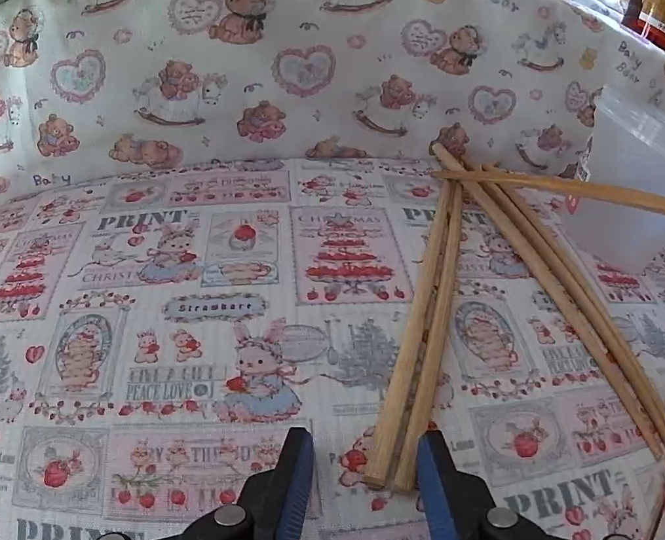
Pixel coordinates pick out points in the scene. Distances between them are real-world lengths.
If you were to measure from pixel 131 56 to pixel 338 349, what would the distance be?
196 millimetres

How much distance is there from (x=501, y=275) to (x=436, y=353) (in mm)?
74

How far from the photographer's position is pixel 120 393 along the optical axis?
13.3cm

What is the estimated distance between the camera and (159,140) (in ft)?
0.752

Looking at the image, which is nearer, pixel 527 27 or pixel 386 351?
pixel 386 351

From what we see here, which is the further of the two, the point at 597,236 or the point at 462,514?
the point at 597,236

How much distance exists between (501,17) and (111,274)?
0.269m

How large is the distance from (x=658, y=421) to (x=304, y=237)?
201mm

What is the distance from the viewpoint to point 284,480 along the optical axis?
0.085m

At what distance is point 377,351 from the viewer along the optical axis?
15.8cm

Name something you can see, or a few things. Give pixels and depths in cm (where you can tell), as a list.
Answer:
- clear plastic cup [638, 148]
- printed tablecloth [101, 359]: 14.3 cm

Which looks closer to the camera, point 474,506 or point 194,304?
point 474,506

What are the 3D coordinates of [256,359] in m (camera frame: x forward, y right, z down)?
(0.150, -0.030, 0.034)

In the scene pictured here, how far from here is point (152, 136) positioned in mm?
226

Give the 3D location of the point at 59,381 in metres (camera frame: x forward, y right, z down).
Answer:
(0.133, -0.113, 0.040)

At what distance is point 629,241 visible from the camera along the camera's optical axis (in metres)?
0.206

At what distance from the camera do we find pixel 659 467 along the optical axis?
0.393 ft

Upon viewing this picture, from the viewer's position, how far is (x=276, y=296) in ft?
0.572
